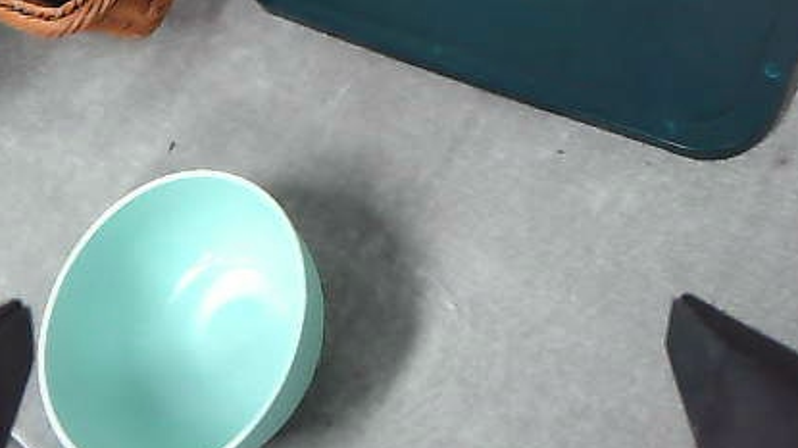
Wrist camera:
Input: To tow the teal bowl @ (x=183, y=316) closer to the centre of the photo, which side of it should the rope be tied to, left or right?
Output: right
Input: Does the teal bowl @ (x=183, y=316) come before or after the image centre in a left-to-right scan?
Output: before
